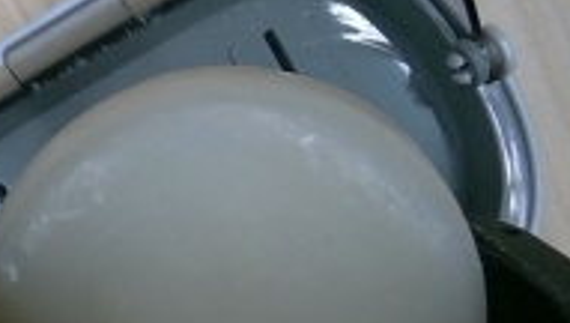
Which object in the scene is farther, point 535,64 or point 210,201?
point 535,64

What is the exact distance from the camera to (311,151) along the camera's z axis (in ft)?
0.244

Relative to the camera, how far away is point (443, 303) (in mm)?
81

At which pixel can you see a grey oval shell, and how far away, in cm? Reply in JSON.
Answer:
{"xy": [359, 16], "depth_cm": 13.8}

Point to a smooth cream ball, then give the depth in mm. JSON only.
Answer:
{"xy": [228, 312], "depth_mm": 74}

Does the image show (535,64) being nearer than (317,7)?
No

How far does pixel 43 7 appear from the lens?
0.490ft

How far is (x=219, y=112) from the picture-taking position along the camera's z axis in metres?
0.073

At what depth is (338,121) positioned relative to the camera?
7.7 centimetres

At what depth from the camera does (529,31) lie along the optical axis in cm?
17.7

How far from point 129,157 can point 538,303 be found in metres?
0.051

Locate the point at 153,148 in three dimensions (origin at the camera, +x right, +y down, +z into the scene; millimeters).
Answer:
(-15, -1, 71)

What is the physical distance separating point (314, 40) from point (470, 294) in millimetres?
64

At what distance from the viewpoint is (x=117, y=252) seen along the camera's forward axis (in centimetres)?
7.2

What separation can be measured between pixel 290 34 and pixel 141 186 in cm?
6.8

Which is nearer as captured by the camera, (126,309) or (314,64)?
(126,309)

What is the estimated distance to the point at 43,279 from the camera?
72 mm

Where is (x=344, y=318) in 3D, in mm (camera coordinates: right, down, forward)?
(7, 18, 77)
